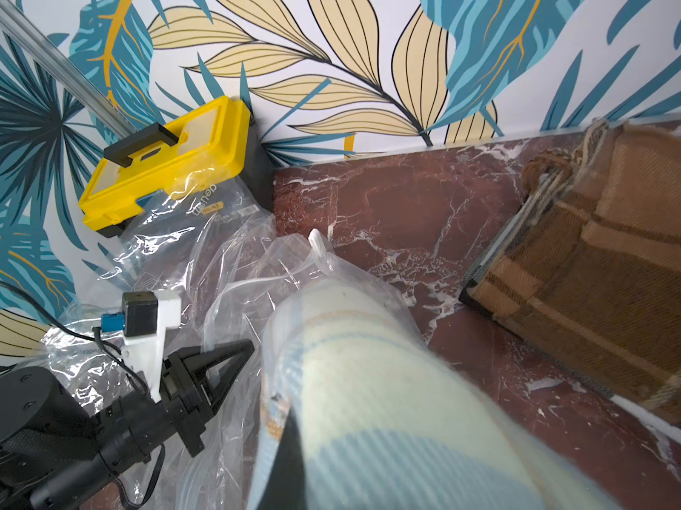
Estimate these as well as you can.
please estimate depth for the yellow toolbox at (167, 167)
Roughly 446 millimetres.

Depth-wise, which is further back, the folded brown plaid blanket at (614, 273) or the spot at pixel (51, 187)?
It would be the spot at pixel (51, 187).

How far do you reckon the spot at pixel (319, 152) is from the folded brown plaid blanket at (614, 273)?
They're about 488 millimetres apart.

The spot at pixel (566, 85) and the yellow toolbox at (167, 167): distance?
Straight line: 614 millimetres.

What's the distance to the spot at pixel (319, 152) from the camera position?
About 613 millimetres from the camera.

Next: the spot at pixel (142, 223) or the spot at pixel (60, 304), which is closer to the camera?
Pretty sure it's the spot at pixel (142, 223).

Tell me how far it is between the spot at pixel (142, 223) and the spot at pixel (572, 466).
Somewhere around 604 millimetres.

